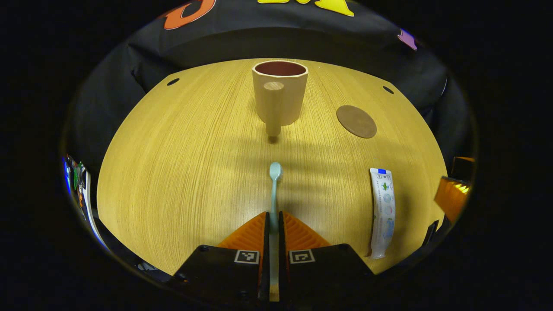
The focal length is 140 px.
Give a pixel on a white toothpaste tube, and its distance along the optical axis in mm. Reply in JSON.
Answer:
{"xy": [382, 211], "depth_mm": 134}

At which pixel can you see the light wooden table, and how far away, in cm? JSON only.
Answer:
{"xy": [173, 164], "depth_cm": 17.6}

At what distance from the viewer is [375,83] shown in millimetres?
357

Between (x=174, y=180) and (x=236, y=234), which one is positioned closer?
(x=236, y=234)

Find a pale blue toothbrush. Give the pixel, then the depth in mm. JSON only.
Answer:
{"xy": [274, 190], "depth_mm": 158}

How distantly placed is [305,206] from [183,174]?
0.176 m

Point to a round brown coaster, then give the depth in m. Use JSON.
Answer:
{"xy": [356, 121], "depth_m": 0.227}

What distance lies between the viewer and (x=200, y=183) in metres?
0.165

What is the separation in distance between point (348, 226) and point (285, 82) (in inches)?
8.65

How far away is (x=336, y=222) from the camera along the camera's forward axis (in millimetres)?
145

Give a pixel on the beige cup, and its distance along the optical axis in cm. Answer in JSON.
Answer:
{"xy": [280, 93], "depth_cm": 12.9}

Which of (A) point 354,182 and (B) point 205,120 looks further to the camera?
(B) point 205,120

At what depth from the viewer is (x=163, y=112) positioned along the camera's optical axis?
0.767 ft

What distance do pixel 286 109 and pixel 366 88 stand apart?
1.134ft

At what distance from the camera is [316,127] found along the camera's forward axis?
21.5 centimetres

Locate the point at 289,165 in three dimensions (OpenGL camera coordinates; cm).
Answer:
(1.9, -1.1, -18.3)

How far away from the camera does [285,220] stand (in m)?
0.125

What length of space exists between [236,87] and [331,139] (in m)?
0.243

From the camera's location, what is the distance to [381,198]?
14.5 cm

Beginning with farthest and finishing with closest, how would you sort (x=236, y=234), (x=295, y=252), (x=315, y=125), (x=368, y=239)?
(x=315, y=125), (x=368, y=239), (x=236, y=234), (x=295, y=252)

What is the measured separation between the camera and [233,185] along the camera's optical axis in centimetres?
16.8

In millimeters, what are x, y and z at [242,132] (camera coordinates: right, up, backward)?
(-51, 46, -207)
